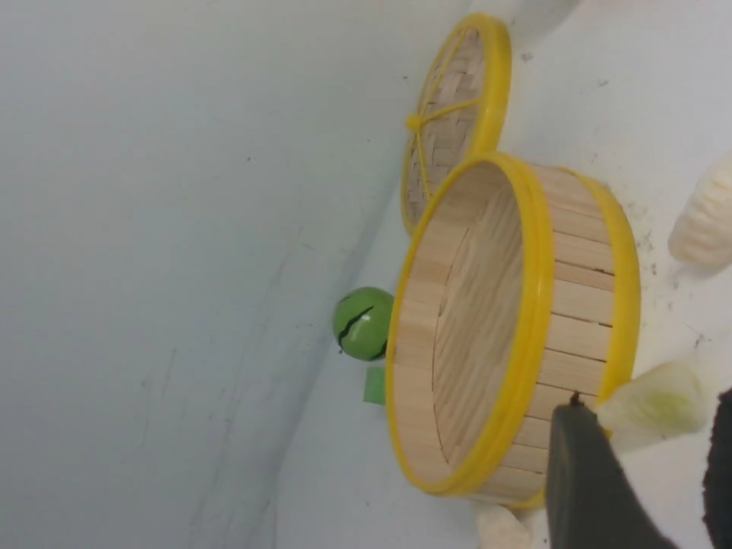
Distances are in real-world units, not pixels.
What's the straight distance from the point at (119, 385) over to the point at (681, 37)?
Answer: 92.7 cm
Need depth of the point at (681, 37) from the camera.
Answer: 38.0 cm
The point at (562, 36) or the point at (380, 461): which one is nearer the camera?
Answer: the point at (562, 36)
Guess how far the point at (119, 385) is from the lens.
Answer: 106.5 cm
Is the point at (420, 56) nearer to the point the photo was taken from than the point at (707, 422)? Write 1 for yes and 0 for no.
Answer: 0
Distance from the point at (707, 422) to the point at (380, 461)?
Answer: 45.7 cm
